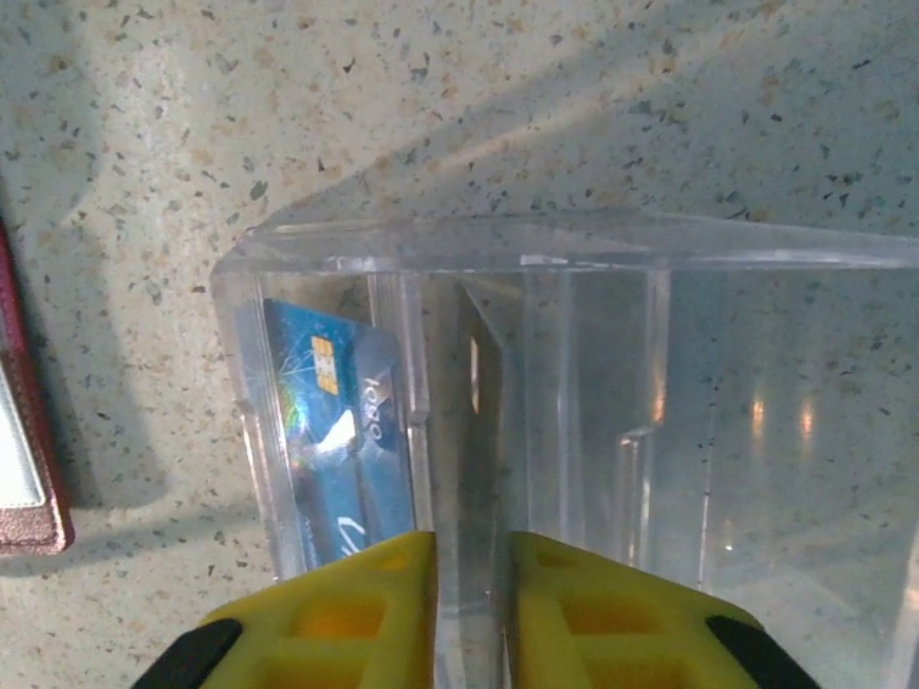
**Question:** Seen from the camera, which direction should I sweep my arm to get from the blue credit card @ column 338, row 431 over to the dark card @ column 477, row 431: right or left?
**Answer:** Right.

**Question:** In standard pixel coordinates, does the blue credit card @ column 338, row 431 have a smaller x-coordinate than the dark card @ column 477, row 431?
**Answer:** Yes.

